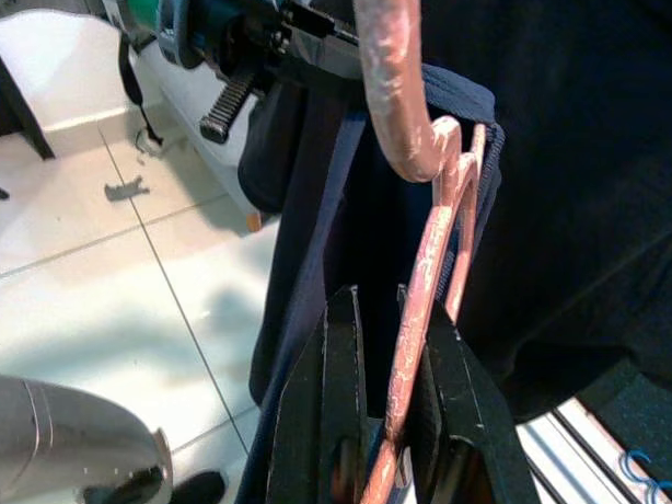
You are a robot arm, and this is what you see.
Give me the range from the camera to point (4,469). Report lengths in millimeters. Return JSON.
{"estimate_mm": 289}
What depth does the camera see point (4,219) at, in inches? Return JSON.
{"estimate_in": 35.2}
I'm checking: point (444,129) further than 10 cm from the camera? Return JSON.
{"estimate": false}
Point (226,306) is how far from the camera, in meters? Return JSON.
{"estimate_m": 0.872}
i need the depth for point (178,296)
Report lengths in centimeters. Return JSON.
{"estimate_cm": 86.9}
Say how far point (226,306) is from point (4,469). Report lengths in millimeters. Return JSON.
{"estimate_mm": 584}
